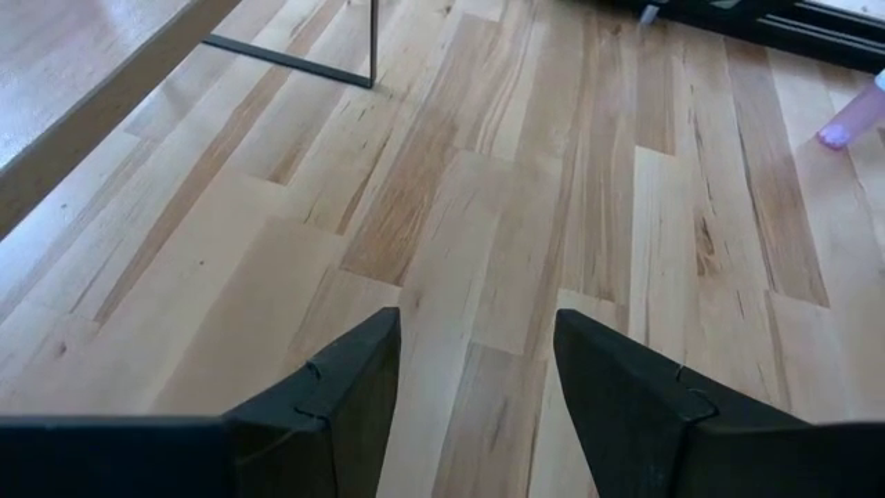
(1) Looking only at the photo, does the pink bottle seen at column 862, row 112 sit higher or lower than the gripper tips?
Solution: Higher
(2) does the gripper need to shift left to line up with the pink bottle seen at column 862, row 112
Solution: Nope
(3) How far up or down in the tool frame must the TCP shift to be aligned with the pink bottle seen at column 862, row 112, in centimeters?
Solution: Up: 4 centimeters
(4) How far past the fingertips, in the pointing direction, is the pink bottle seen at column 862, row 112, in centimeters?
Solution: Around 27 centimeters
